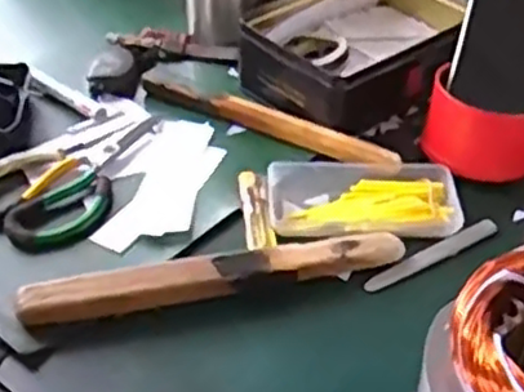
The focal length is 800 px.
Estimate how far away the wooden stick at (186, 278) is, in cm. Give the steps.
Edges: (15, 308), (403, 247)
Real span ≈ 28.4 cm
Span in pixels = √((403 − 15)² + (308 − 247)²) = 393 px
Depth = focal length × real span / span in pixels = 800 × 28.4 / 393 = 57.8 cm
